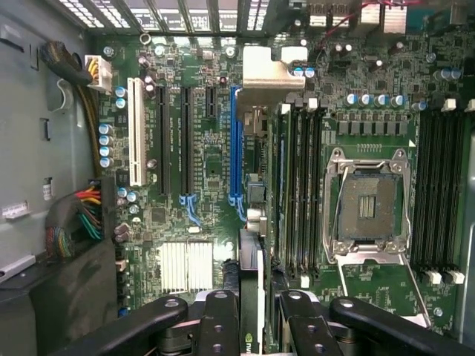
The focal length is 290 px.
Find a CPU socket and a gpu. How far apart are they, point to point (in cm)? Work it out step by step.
CPU socket: at (369, 205), depth: about 25.6 cm
Gpu: at (251, 268), depth: about 13.1 cm
Difference across the image: about 11.2 cm
Depth difference = 25.6 - 13.1 = 12.5 cm
Total distance = sqrt(difference across the image^2 + depth difference^2) = sqrt(11.2^2 + 12.5^2) = 16.8 cm
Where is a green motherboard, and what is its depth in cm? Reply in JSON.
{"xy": [211, 186], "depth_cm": 25.1}
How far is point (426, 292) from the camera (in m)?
0.267
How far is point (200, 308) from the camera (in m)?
0.103
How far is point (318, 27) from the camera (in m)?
0.227
